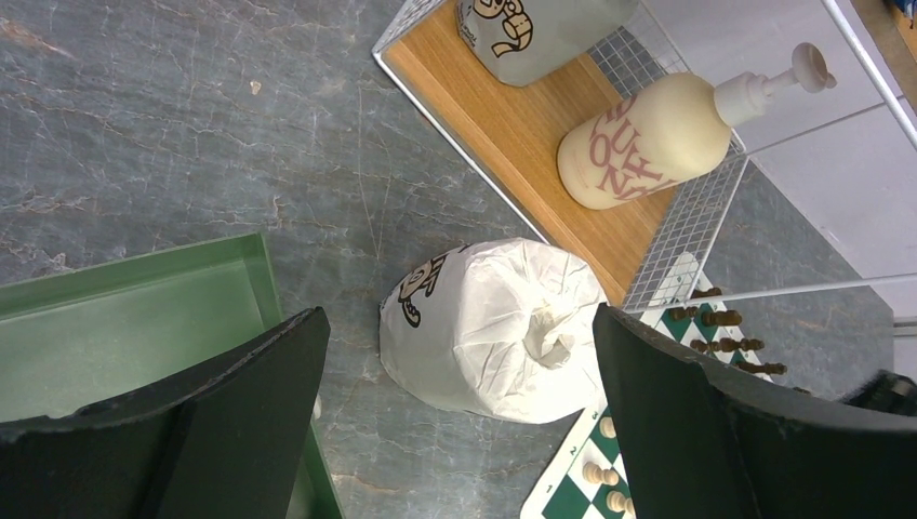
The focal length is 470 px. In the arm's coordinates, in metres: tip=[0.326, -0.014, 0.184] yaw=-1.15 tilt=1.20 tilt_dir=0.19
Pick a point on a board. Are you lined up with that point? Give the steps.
Board: at (565, 497)
Spot straight below the gripper: (321, 349)
Offset right in the image ≈ 0.199 m
Offset up in the image ≈ -0.110 m
Image right, in the arm's axes = (cos(yaw), sin(yaw)) = (cos(-1.15), sin(-1.15)) = (0.408, -0.913)
Image up, in the arm's axes = (-sin(yaw), cos(yaw)) = (0.913, 0.408)
Move = offset right × image right + offset up × image up = 0.199 × (0.408, -0.913) + (-0.110) × (0.913, 0.408) = (-0.019, -0.227) m
Goal = tip + move = (0.326, -0.014) + (-0.019, -0.227) = (0.307, -0.241) m
Distance to move = √((-0.019)² + (-0.227)²) = 0.228 m
Lined up (within 0.02 m)? 0.228 ≥ 0.02, so no
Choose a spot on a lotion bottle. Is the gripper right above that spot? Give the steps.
Lotion bottle: at (654, 143)
Spot straight below the gripper: (321, 349)
Offset right in the image ≈ 0.189 m
Offset up in the image ≈ 0.141 m
Image right, in the arm's axes = (cos(yaw), sin(yaw)) = (cos(-1.15), sin(-1.15)) = (0.408, -0.913)
Image up, in the arm's axes = (-sin(yaw), cos(yaw)) = (0.913, 0.408)
Move = offset right × image right + offset up × image up = 0.189 × (0.408, -0.913) + 0.141 × (0.913, 0.408) = (0.206, -0.115) m
Goal = tip + move = (0.326, -0.014) + (0.206, -0.115) = (0.532, -0.129) m
Distance to move = √(0.206² + (-0.115)²) = 0.236 m
Lined up (within 0.02 m)? 0.236 ≥ 0.02, so no
